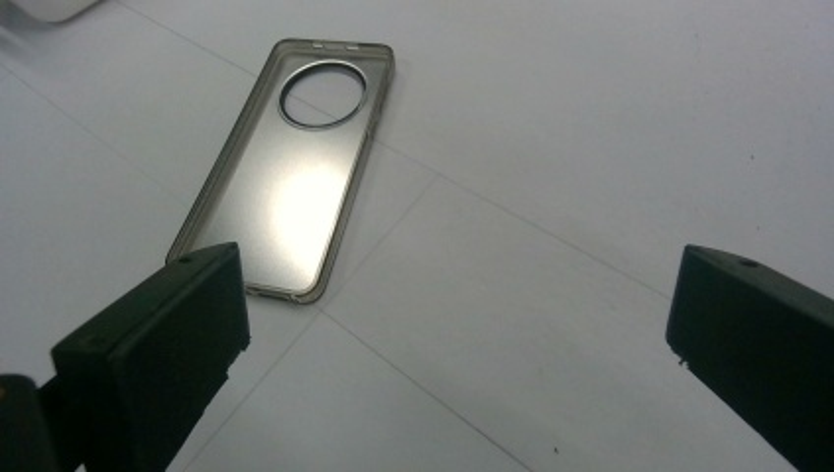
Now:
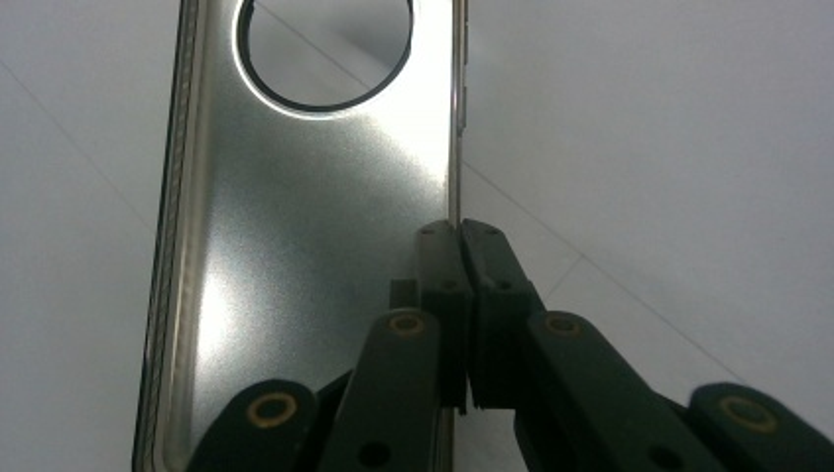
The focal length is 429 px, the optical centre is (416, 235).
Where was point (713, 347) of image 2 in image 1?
[515, 211]
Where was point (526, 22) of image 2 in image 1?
[403, 68]
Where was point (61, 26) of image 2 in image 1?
[108, 89]
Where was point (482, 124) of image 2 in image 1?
[380, 118]
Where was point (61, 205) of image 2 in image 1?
[103, 186]
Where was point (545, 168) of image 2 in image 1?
[417, 135]
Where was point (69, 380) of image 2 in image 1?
[105, 286]
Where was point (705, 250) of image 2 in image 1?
[507, 165]
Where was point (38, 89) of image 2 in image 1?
[89, 124]
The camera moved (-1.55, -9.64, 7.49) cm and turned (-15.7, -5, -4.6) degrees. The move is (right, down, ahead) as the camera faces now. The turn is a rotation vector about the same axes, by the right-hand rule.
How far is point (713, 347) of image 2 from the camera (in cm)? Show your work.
Match in image 1: (515, 211)
Lens distortion: small
Without the rotation = (515, 211) rotated by (15.7, 5, 4.6) degrees = (569, 96)
Disparity in y = 96 - 347 = -251 px
Pixels from centre = 96 - 235 = -139 px
Depth = (focal length * move down - pixels from centre * move ahead) / disparity = (429 * (-9.64) - (-139) * 7.49) / (-251) = (-4135.56 - (-1041.11)) / (-251) = -3094.45 / (-251) = 12.3 cm
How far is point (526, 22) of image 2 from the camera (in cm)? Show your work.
Match in image 1: (403, 68)
Lens distortion: small
Without the rotation = (403, 68) rotated by (15.7, 5, 4.6) degrees = (463, -88)
Disparity in y = -88 - 22 = -110 px
Pixels from centre = -88 - 235 = -323 px
Depth = (focal length * move down - pixels from centre * move ahead) / disparity = (429 * (-9.64) - (-323) * 7.49) / (-110) = (-4135.56 - (-2419.27)) / (-110) = -1716.29 / (-110) = 15.6 cm
